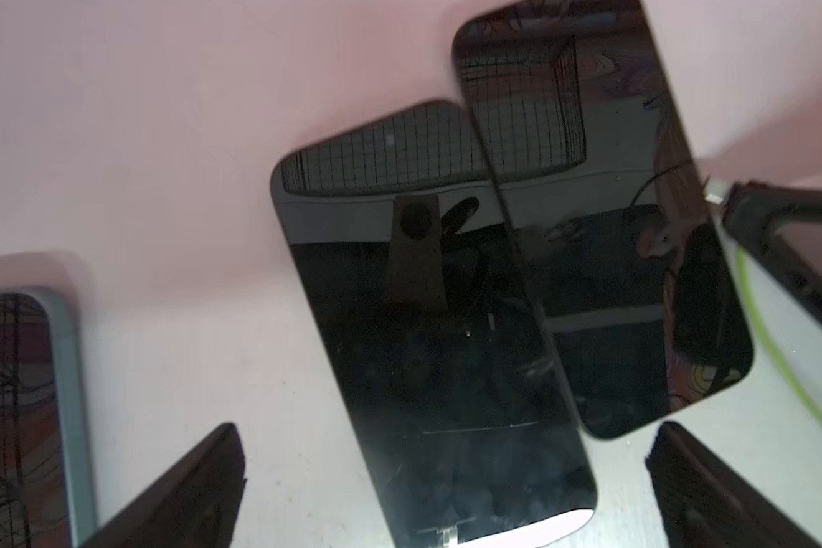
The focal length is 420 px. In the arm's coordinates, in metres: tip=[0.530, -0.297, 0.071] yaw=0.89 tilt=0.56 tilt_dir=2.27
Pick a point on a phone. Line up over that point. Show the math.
Phone: pixel (444, 366)
Where the gripper would land: (428, 384)
Offset right in the picture ≈ 0.006 m
Offset up in the picture ≈ 0.005 m
Picture right, in the arm's axes = (cos(yaw), sin(yaw)) = (cos(0.89), sin(0.89)) = (0.629, 0.777)
Picture up, in the arm's axes = (-sin(yaw), cos(yaw)) = (-0.777, 0.629)
Move = offset right * picture right + offset up * picture up = 0.006 * (0.629, 0.777) + 0.005 * (-0.777, 0.629) = (0.000, 0.008) m
Goal = tip + move = (0.530, -0.297) + (0.000, 0.008) = (0.530, -0.289) m
Distance to move = sqrt(0.000^2 + 0.008^2) = 0.008 m
Lined up before moving (within 0.02 m)? 0.008 < 0.02, so yes
